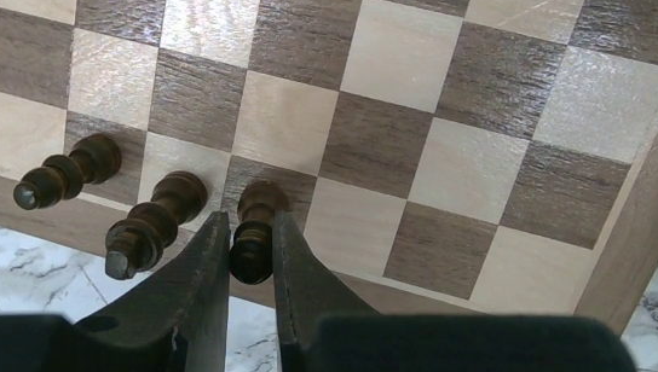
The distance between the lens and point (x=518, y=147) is 0.17 m.
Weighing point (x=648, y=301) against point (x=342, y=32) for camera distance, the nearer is point (x=342, y=32).
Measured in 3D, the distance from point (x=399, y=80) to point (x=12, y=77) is 0.13 m.
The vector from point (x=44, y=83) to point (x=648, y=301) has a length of 0.24 m.
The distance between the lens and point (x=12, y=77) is 0.17 m.
